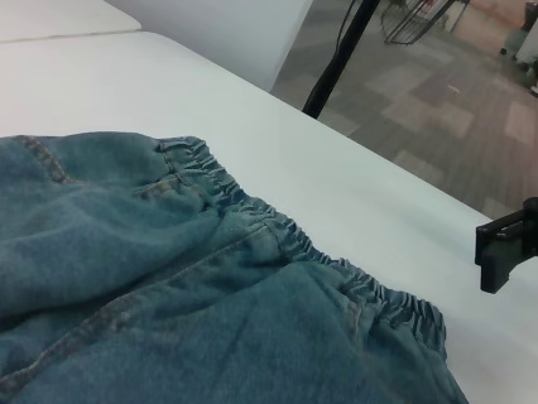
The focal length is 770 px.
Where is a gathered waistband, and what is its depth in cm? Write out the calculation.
Position in the image: (188, 155)
Edge pixels: (160, 140), (443, 341)
Size in the image = sqrt((443 - 160)^2 + (341 - 140)^2) = 347 px
Physical size ≈ 22.2 cm
Depth = focal length * physical size / size in the image = 770 * 22.2 / 347 = 49.3 cm
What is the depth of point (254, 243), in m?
0.455
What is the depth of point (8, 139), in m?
0.446
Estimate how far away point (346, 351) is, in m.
0.394
